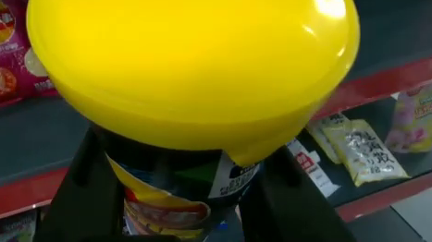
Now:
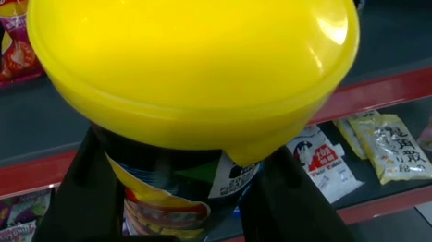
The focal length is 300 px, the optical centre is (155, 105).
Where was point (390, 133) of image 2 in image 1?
[360, 137]
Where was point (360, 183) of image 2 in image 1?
[336, 187]
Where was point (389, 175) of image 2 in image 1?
[363, 177]
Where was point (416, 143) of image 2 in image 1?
[384, 145]
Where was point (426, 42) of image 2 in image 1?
[374, 50]
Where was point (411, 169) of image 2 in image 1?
[381, 170]
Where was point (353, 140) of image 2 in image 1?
[327, 146]
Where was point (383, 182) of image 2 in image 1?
[358, 184]
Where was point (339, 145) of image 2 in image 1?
[314, 152]
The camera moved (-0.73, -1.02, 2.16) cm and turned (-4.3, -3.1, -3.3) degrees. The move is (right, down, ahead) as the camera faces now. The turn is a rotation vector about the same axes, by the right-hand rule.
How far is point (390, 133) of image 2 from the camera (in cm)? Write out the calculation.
In image 1: (360, 137)
Lens distortion: small
Corrected for the turn = (360, 137) rotated by (4.3, 3.1, 3.3) degrees = (382, 128)
Disparity in x = 382 - 390 = -8 px, too small to triangulate
Depth by eye ~ 76.8 cm
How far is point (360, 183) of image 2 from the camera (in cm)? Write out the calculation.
In image 1: (336, 187)
Lens distortion: small
Corrected for the turn = (336, 187) rotated by (4.3, 3.1, 3.3) degrees = (351, 176)
Disparity in x = 351 - 360 = -9 px, too small to triangulate
Depth by eye ~ 70.3 cm
